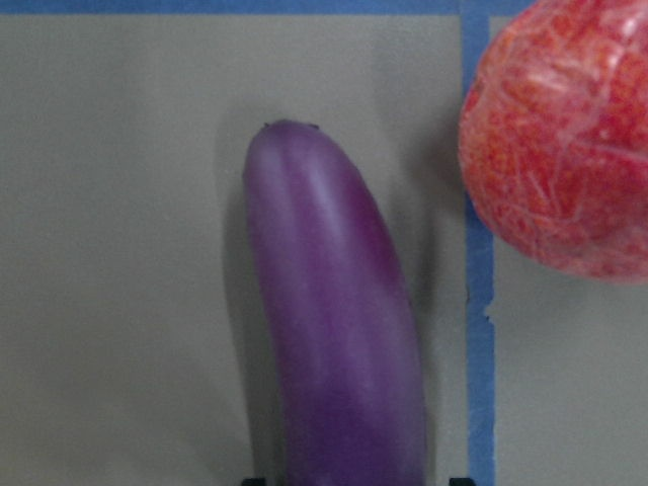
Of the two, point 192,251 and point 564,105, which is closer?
point 564,105

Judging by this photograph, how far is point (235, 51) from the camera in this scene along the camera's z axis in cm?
14.8

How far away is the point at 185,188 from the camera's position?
0.149 meters

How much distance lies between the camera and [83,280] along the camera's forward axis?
0.147 metres

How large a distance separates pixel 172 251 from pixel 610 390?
0.516 feet

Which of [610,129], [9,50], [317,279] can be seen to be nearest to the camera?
[610,129]

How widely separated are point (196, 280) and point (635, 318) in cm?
15.1

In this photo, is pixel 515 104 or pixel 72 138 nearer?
pixel 515 104

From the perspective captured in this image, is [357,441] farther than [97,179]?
No

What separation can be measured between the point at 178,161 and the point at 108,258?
3.8cm

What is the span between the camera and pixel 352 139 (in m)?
0.153

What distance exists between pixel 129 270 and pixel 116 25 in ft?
0.249

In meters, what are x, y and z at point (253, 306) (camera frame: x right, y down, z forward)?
(-0.023, 0.020, 0.152)

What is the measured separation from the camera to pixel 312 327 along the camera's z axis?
0.120 meters

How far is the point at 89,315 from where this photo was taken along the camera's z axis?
0.485ft

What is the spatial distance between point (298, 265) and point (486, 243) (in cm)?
7.2

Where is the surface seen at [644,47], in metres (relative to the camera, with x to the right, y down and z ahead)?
(0.061, -0.038, 0.089)

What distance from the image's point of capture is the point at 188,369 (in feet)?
0.497

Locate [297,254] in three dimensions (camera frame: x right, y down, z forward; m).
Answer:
(-0.007, 0.002, 0.121)

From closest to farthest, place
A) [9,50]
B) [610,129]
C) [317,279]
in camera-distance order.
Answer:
1. [610,129]
2. [317,279]
3. [9,50]

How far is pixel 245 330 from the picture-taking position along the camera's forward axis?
0.152 metres

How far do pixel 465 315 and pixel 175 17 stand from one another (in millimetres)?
134

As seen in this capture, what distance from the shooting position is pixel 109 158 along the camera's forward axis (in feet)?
0.480
